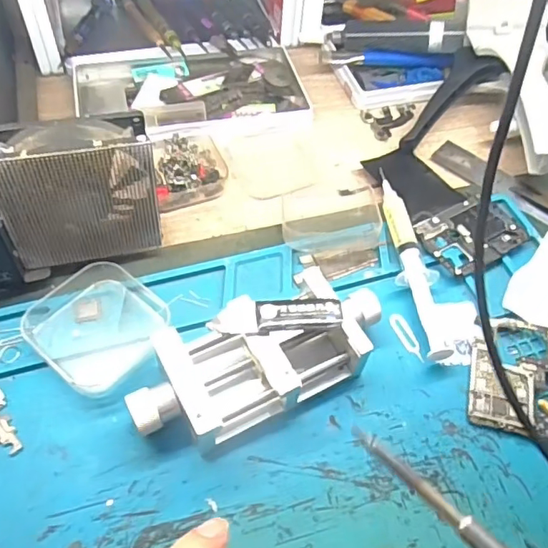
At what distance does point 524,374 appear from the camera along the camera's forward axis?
290 millimetres

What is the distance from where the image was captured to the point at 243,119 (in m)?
0.406

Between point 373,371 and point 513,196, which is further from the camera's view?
point 513,196

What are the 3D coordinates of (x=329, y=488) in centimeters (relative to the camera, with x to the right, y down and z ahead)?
(2.7, 10.3, 25.4)

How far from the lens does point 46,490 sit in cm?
24.5

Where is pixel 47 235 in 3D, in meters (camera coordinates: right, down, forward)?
(-0.125, -0.021, 0.292)

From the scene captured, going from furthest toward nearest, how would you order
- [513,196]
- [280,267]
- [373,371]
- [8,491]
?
[513,196], [280,267], [373,371], [8,491]

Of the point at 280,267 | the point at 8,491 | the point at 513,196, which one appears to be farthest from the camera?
the point at 513,196

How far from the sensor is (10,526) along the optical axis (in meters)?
0.236

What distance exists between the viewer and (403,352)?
11.85 inches

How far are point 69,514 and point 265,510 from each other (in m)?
0.089

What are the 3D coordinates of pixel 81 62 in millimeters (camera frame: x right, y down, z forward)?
(-153, -168, 421)

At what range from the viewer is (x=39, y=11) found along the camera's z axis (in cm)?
38.6

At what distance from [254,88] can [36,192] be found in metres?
0.224

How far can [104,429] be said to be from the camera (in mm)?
262

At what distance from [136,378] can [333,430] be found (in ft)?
0.346

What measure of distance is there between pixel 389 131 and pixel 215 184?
14.8 cm

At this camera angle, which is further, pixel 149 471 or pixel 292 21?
pixel 292 21

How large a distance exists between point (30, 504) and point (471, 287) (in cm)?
26.5

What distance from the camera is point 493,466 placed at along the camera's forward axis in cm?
26.7

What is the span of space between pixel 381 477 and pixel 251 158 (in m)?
0.235

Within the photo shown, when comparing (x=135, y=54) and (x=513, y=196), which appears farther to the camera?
(x=135, y=54)

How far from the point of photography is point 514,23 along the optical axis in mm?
393
